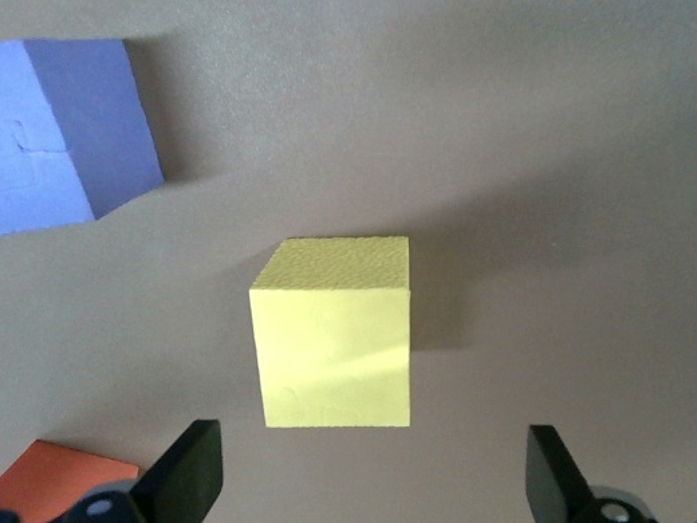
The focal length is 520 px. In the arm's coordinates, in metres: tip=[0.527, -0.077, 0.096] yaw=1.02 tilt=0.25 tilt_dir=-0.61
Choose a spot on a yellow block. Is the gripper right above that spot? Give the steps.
Yellow block: at (334, 337)
Where the gripper would land: (382, 376)
Error right in the image ≈ -0.018 m
Error up in the image ≈ 0.018 m
Image right, in the arm's axes = (cos(yaw), sin(yaw)) = (cos(1.02), sin(1.02)) = (0.523, 0.852)
Image up, in the arm's axes = (-sin(yaw), cos(yaw)) = (-0.852, 0.523)
Move = error right · image right + error up · image up = -0.018 · (0.523, 0.852) + 0.018 · (-0.852, 0.523) = (-0.025, -0.006) m
Goal = tip + move = (0.527, -0.077) + (-0.025, -0.006) = (0.502, -0.083) m
Distance to move = √((-0.025)² + (-0.006)²) = 0.026 m
Lined up (within 0.02 m)? 0.026 ≥ 0.02, so no
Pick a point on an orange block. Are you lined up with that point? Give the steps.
Orange block: at (55, 478)
Where the gripper would land: (382, 376)
Error right in the image ≈ -0.181 m
Error up in the image ≈ -0.086 m
Image right, in the arm's axes = (cos(yaw), sin(yaw)) = (cos(1.02), sin(1.02)) = (0.523, 0.852)
Image up, in the arm's axes = (-sin(yaw), cos(yaw)) = (-0.852, 0.523)
Move = error right · image right + error up · image up = -0.181 · (0.523, 0.852) + (-0.086) · (-0.852, 0.523) = (-0.021, -0.199) m
Goal = tip + move = (0.527, -0.077) + (-0.021, -0.199) = (0.506, -0.276) m
Distance to move = √((-0.021)² + (-0.199)²) = 0.200 m
Lined up (within 0.02 m)? 0.200 ≥ 0.02, so no
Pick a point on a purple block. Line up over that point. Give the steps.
Purple block: at (62, 134)
Where the gripper would land: (382, 376)
Error right in the image ≈ -0.104 m
Error up in the image ≈ 0.097 m
Image right, in the arm's axes = (cos(yaw), sin(yaw)) = (cos(1.02), sin(1.02)) = (0.523, 0.852)
Image up, in the arm's axes = (-sin(yaw), cos(yaw)) = (-0.852, 0.523)
Move = error right · image right + error up · image up = -0.104 · (0.523, 0.852) + 0.097 · (-0.852, 0.523) = (-0.137, -0.038) m
Goal = tip + move = (0.527, -0.077) + (-0.137, -0.038) = (0.390, -0.115) m
Distance to move = √((-0.137)² + (-0.038)²) = 0.142 m
Lined up to begin with (within 0.02 m)? 0.142 ≥ 0.02, so no
